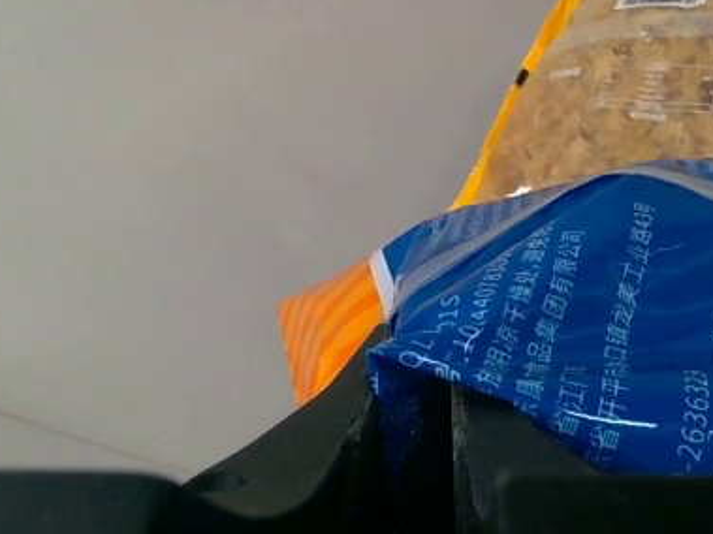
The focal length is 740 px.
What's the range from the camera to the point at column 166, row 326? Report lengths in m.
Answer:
approximately 0.492m
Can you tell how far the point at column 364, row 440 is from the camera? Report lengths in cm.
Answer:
approximately 9.4cm
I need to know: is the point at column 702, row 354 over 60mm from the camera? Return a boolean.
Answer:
true
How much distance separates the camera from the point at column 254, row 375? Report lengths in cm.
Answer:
approximately 54.6cm
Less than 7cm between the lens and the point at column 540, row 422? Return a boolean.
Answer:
false
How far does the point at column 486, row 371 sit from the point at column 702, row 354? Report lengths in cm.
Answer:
approximately 3.4cm
